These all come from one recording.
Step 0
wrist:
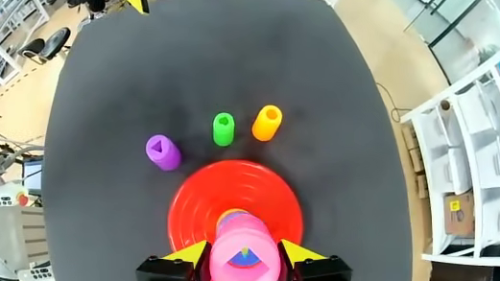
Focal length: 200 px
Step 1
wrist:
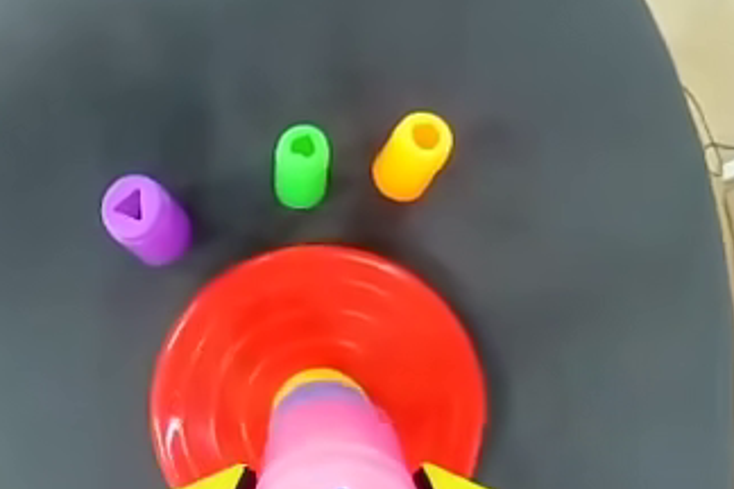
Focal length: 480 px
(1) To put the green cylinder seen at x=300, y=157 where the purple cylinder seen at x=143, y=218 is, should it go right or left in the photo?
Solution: left
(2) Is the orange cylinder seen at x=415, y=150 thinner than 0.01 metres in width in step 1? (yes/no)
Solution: no
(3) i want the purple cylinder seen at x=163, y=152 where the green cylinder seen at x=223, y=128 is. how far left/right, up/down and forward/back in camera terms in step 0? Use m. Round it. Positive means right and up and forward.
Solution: [+0.07, +0.03, +0.01]
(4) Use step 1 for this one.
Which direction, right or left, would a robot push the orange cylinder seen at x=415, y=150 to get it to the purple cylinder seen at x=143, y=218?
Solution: left
